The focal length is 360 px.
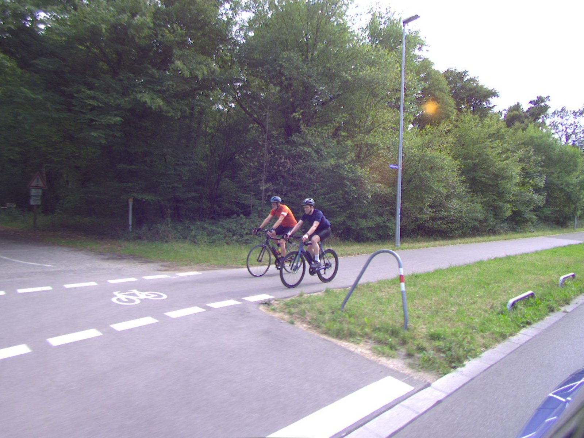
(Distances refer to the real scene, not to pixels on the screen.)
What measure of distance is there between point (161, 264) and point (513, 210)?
79.2ft

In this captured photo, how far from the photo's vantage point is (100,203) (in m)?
14.9

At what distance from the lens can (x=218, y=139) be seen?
66.6 feet

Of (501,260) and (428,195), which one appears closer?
(501,260)

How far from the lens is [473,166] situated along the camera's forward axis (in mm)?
26001

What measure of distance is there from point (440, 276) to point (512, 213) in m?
24.9

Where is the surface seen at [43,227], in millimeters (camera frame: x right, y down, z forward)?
(-12148, 410, 16966)

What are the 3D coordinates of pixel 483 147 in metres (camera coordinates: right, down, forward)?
(12.05, -4.36, 23.58)

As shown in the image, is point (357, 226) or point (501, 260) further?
point (357, 226)

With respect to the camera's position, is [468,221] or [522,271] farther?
[468,221]

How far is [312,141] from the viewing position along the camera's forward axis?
49.6ft

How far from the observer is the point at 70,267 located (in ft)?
25.6

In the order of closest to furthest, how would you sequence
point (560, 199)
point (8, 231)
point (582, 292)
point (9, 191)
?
point (582, 292) → point (8, 231) → point (9, 191) → point (560, 199)

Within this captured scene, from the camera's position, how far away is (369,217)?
16.1m

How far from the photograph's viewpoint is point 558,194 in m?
39.5

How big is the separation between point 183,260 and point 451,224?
48.1ft

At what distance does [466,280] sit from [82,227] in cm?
1490

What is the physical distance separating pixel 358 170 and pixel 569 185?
30.9 metres

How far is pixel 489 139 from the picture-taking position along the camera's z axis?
23.9 metres

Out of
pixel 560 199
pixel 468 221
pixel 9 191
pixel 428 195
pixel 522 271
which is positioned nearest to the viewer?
pixel 522 271

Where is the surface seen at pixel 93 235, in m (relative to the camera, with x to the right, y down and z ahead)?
(-8.66, 0.68, 15.34)

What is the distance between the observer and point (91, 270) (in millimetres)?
7527

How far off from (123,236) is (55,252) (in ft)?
11.3
